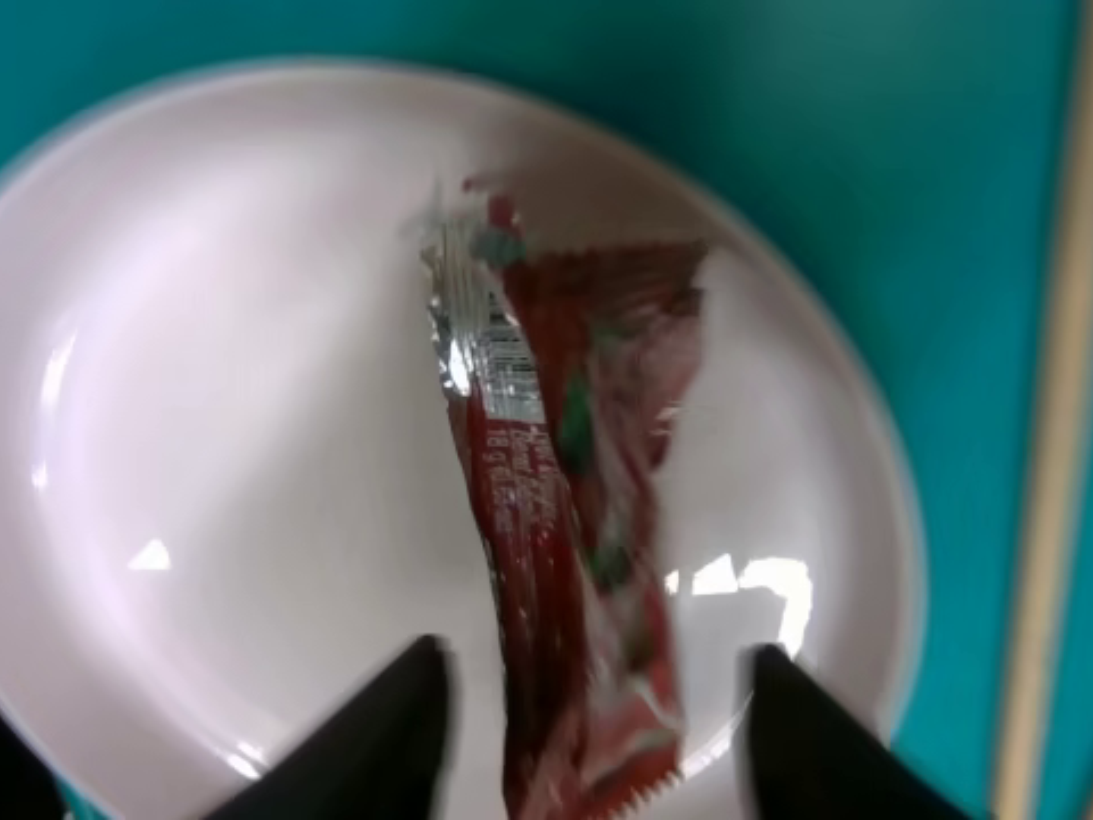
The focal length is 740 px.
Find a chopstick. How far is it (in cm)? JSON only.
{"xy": [1057, 509], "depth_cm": 14.5}
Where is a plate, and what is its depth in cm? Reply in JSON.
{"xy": [192, 522], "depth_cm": 15.9}
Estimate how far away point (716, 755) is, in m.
0.165
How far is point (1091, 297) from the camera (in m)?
0.130
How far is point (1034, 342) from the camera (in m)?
0.134
